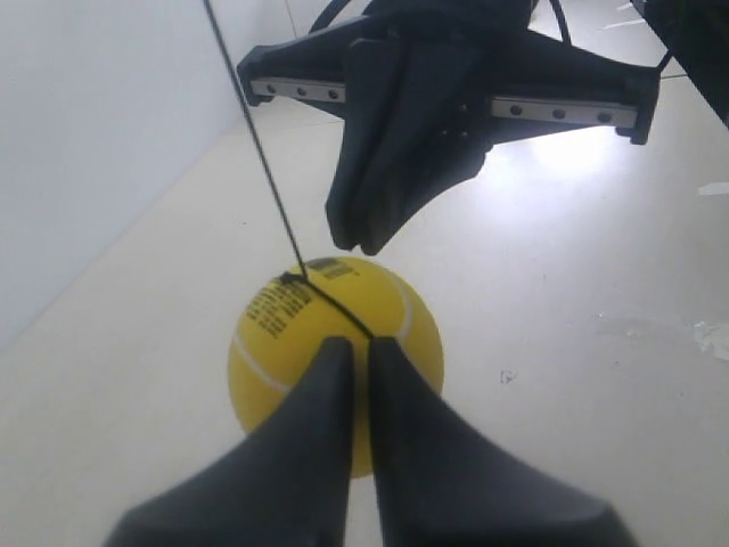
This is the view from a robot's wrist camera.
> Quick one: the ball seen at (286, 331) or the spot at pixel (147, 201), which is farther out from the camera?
the spot at pixel (147, 201)
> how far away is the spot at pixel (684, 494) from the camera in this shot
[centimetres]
29.0cm from the camera.
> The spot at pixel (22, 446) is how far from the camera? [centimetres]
43.0cm.
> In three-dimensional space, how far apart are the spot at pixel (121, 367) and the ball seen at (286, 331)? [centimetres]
That's roughly 40.8cm.
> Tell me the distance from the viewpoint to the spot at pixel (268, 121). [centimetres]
Depth: 92.7cm.
